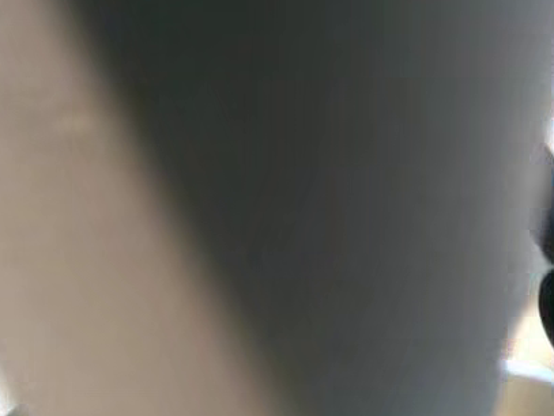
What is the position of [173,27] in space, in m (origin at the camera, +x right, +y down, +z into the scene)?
(-0.010, -0.018, 0.056)

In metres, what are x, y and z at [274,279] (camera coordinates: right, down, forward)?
(0.000, 0.007, 0.056)

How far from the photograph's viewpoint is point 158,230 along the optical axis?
0.058 meters

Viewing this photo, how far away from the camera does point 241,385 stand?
0.057 m

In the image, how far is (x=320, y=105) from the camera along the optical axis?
55 millimetres

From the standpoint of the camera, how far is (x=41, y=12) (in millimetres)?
64

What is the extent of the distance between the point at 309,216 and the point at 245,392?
0.78 inches

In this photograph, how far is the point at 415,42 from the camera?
2.46 inches

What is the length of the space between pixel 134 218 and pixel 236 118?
1.5 cm

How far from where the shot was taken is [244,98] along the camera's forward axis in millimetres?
55

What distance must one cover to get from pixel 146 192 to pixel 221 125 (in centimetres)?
1.1

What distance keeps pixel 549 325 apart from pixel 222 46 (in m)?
0.069

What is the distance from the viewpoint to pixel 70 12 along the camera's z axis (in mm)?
60

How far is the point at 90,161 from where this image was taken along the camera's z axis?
62mm

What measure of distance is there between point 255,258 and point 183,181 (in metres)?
0.011

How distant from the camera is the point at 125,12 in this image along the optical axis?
2.24 inches

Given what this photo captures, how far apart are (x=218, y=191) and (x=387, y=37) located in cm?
2.4

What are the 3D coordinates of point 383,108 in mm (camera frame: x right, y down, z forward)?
(11, -11, 59)
